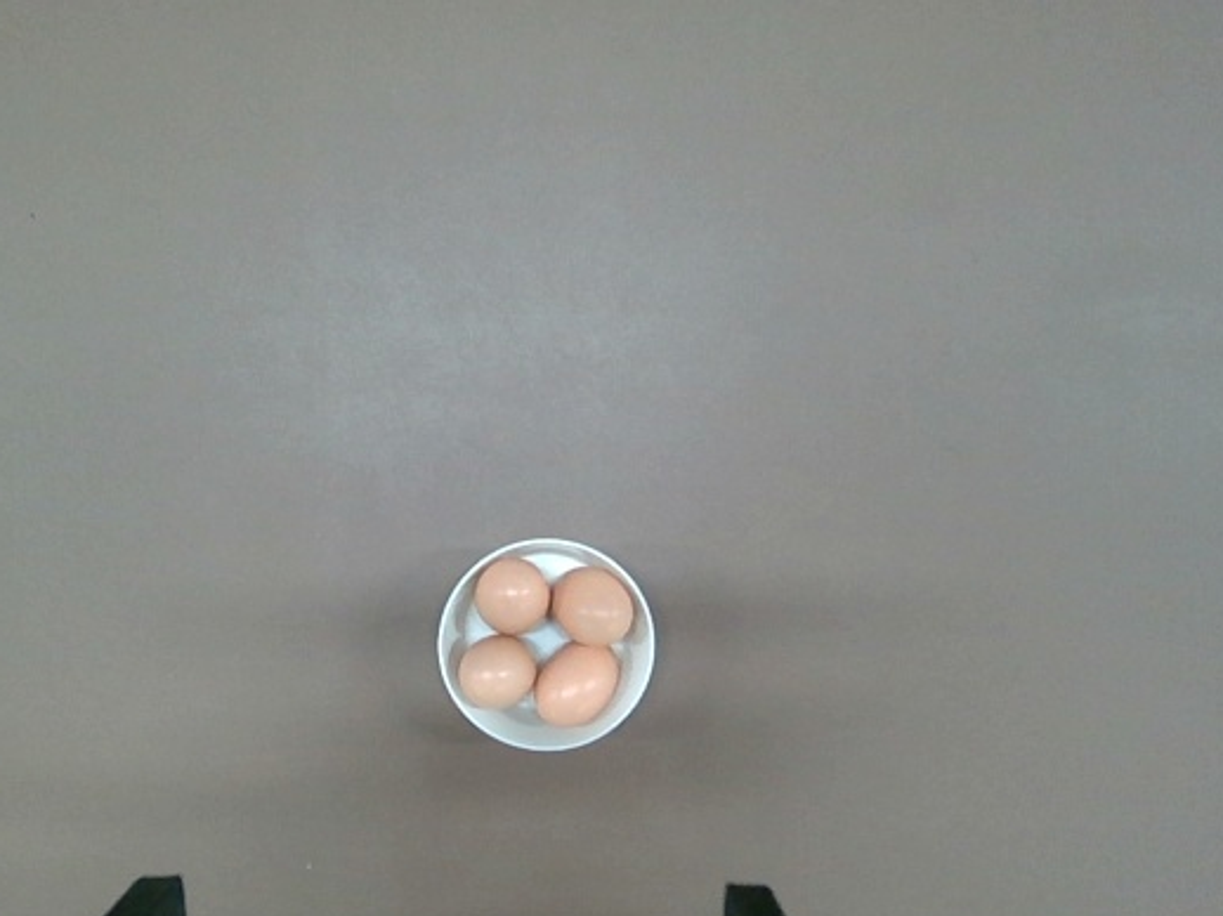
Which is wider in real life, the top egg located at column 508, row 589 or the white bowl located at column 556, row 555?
The white bowl

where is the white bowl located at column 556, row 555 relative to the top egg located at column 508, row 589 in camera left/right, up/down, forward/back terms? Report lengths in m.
0.027 meters right, 0.018 meters up, 0.036 meters forward

